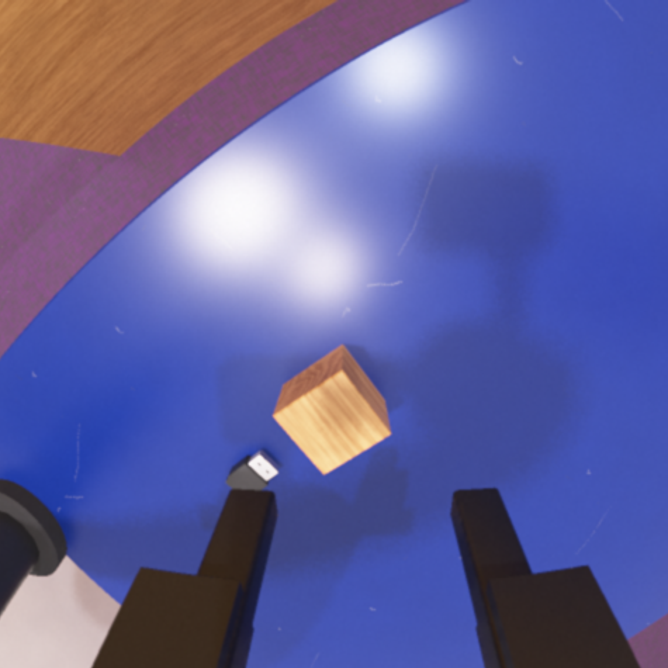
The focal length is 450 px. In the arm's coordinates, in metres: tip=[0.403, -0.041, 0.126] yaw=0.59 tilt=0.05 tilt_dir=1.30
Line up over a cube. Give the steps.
Cube: pixel (332, 411)
Spot straight below the gripper: (355, 358)
Offset right in the image ≈ -0.011 m
Offset up in the image ≈ -0.012 m
Image right, in the arm's axes = (cos(yaw), sin(yaw)) = (cos(0.59), sin(0.59)) = (0.831, 0.556)
Image up, in the arm's axes = (-sin(yaw), cos(yaw)) = (-0.556, 0.831)
Move = offset right · image right + offset up · image up = -0.011 · (0.831, 0.556) + (-0.012) · (-0.556, 0.831) = (-0.002, -0.016) m
Goal = tip + move = (0.403, -0.041) + (-0.002, -0.016) = (0.401, -0.057) m
Length of the move = √((-0.002)² + (-0.016)²) = 0.016 m
Already lined up (within 0.02 m)? 0.016 < 0.02, so yes
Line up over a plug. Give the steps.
Plug: pixel (252, 471)
Spot straight below the gripper: (355, 358)
Offset right in the image ≈ -0.061 m
Offset up in the image ≈ -0.065 m
Image right, in the arm's axes = (cos(yaw), sin(yaw)) = (cos(0.59), sin(0.59)) = (0.831, 0.556)
Image up, in the arm's axes = (-sin(yaw), cos(yaw)) = (-0.556, 0.831)
Move = offset right · image right + offset up · image up = -0.061 · (0.831, 0.556) + (-0.065) · (-0.556, 0.831) = (-0.015, -0.088) m
Goal = tip + move = (0.403, -0.041) + (-0.015, -0.088) = (0.388, -0.129) m
Length of the move = √((-0.015)² + (-0.088)²) = 0.089 m
Already lined up (within 0.02 m)? 0.089 ≥ 0.02, so no
